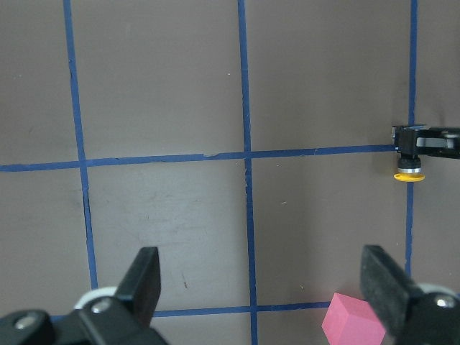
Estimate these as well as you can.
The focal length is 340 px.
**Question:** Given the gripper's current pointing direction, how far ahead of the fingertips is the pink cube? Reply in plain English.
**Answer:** 10.1 inches forward.

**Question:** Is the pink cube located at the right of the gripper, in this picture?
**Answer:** Yes

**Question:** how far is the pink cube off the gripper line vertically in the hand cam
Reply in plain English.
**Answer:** 8.8 inches down in the tool frame.

